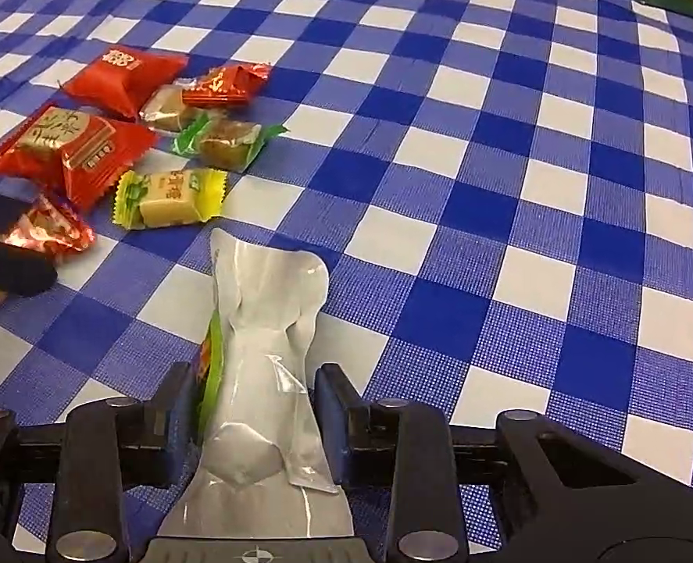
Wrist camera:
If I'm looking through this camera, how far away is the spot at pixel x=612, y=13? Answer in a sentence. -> Along the camera's viewing axis, the spot at pixel x=612, y=13 is 335mm out.
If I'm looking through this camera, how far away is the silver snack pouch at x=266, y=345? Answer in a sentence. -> Along the camera's viewing axis, the silver snack pouch at x=266, y=345 is 140mm out.
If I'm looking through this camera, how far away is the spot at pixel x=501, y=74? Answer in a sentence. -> Along the camera's viewing axis, the spot at pixel x=501, y=74 is 284mm out.
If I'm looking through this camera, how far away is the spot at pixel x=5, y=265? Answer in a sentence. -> Along the camera's viewing axis, the spot at pixel x=5, y=265 is 173mm out.
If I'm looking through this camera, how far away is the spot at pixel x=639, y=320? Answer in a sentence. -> Along the camera's viewing axis, the spot at pixel x=639, y=320 is 190mm out.
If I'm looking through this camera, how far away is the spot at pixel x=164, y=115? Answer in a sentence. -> Along the camera's viewing axis, the spot at pixel x=164, y=115 is 252mm out.
